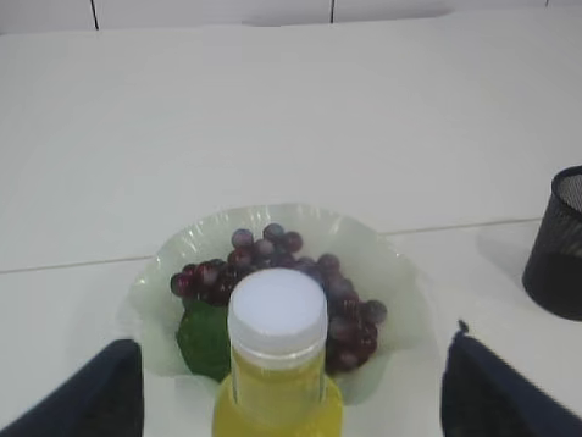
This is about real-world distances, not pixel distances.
The distance from the point at (481,93) to the point at (48,314) is 62.5 cm.
Along the camera's viewing axis, the point at (48,314) is 50.5 cm out.
Ranking the point at (31,127) and the point at (133,32) by depth, the farther comes out as the point at (133,32).
The z-distance from the camera to the point at (253,169) is 68.3 cm.
The photo places the point at (179,377) at a depth of 40.9 cm.
Of the point at (49,316) and the point at (481,93), the one nearer the lens is the point at (49,316).
The distance of the point at (253,169) from the point at (179,377) is about 32.1 cm.
